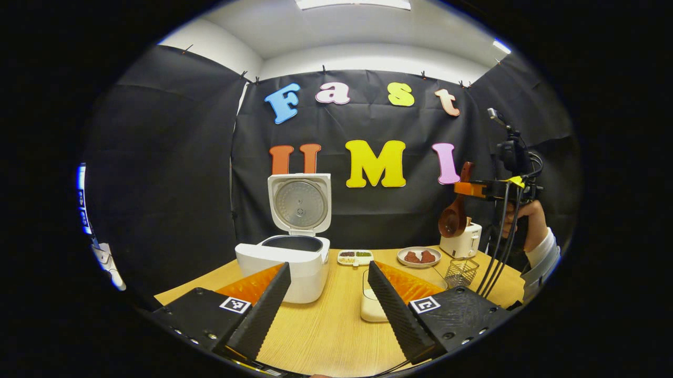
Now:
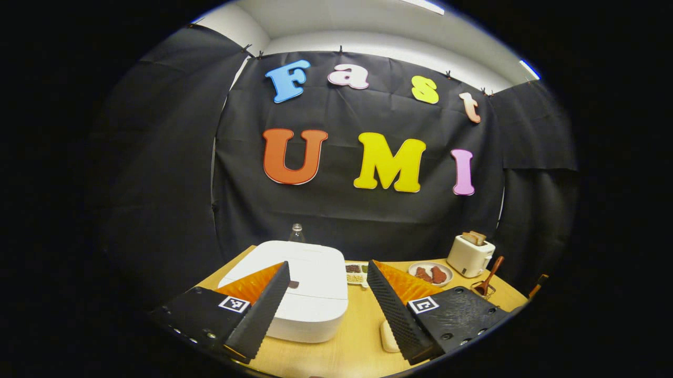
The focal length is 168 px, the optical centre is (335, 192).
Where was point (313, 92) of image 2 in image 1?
[305, 111]
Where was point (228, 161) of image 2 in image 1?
[243, 175]
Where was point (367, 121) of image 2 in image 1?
[351, 130]
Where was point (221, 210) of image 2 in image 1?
[240, 215]
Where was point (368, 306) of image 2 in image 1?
[356, 281]
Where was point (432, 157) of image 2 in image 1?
[414, 153]
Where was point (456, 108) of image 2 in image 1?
[433, 106]
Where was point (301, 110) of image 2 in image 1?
[297, 128]
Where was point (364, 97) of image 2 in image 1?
[347, 110]
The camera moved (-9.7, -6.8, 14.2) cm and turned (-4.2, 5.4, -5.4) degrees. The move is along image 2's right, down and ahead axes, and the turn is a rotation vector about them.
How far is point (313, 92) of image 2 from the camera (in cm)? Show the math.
In image 1: (305, 111)
Lens distortion: too large to triangulate
Depth by eye ≈ 67.0 cm
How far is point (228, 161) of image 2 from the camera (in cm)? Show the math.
In image 1: (243, 175)
Lens distortion: too large to triangulate
Depth by eye ≈ 67.3 cm
